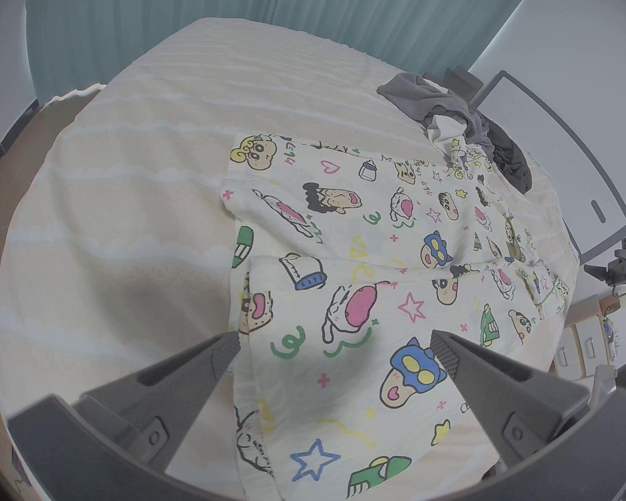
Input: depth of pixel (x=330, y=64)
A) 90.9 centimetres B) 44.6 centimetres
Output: B
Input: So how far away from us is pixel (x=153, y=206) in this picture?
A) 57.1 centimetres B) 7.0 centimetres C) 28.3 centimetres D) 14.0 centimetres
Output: D
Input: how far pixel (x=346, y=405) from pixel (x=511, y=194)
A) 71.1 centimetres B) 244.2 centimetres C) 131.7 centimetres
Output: A
